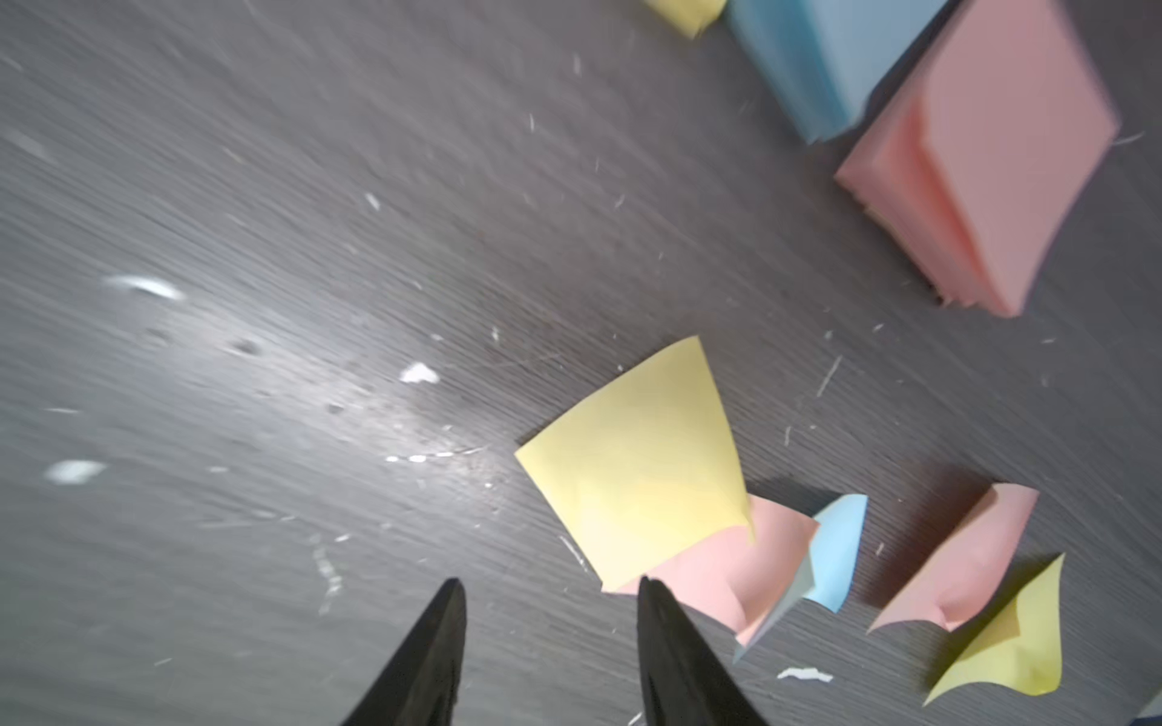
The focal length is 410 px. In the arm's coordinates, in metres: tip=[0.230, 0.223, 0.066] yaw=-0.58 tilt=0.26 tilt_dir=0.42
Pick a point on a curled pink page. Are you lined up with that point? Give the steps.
Curled pink page: at (732, 576)
Going straight down, the gripper lands at: (541, 477)
Offset right in the picture ≈ 0.080 m
Offset up in the picture ≈ -0.048 m
Picture right, in the arm's axes = (cos(yaw), sin(yaw)) = (cos(-0.58), sin(-0.58)) = (0.836, -0.548)
Picture up, in the arm's axes = (-sin(yaw), cos(yaw)) = (0.548, 0.836)
Move = offset right × picture right + offset up × picture up = 0.080 × (0.836, -0.548) + (-0.048) × (0.548, 0.836) = (0.041, -0.084) m
Target = tip + move = (0.230, 0.223) + (0.041, -0.084) = (0.271, 0.139) m
Length of the move = √(0.041² + (-0.084)²) = 0.093 m
Lined up (within 0.02 m)? 0.093 ≥ 0.02, so no
